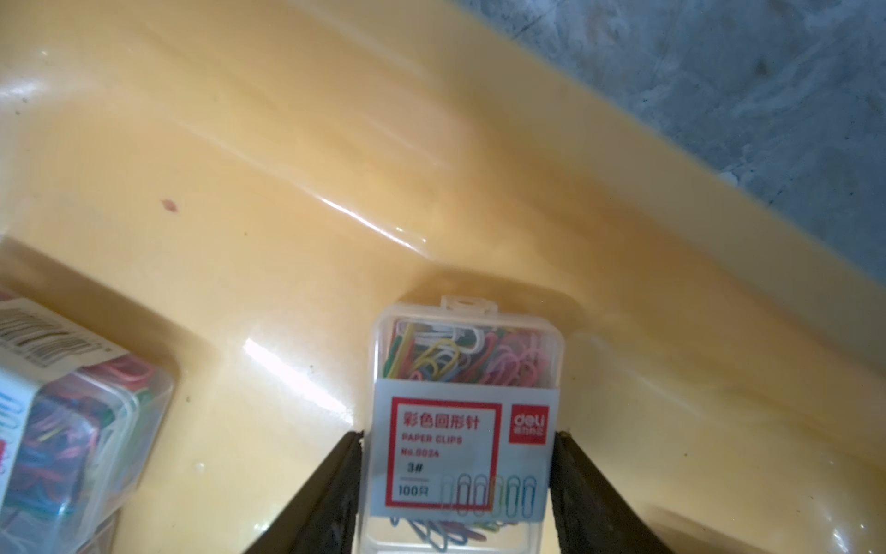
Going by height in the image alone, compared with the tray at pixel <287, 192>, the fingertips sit lower.
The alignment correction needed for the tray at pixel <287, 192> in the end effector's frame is 2.0 inches left and 2.6 inches up.
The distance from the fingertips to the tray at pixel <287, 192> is 3.5 inches.
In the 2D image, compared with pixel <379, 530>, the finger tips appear higher.
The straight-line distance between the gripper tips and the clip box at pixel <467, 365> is 1.2 inches.
